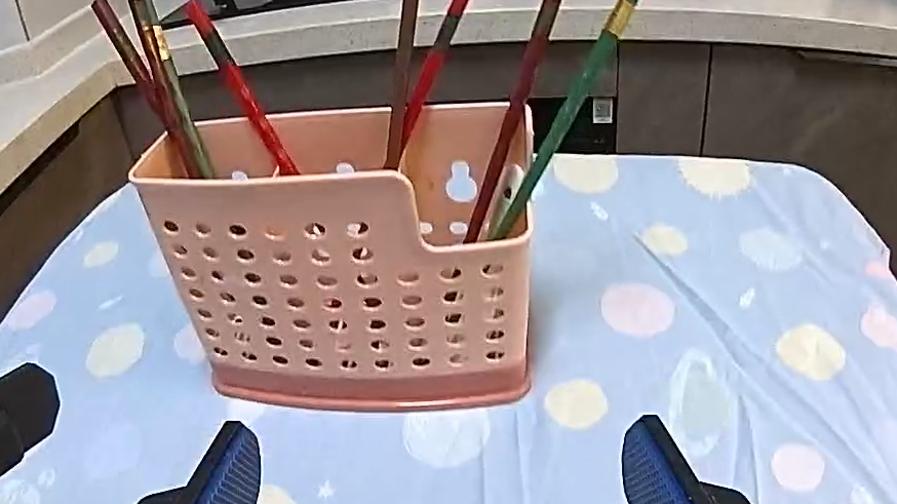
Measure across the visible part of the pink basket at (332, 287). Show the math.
Real span ≈ 15.9 cm
Opposite edges: (326, 111), (341, 409)
Span in the image = √((341 − 326)² + (409 − 111)²) = 298 px
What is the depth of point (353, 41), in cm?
73.0
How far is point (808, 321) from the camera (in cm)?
35.8
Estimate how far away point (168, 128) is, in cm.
30.3
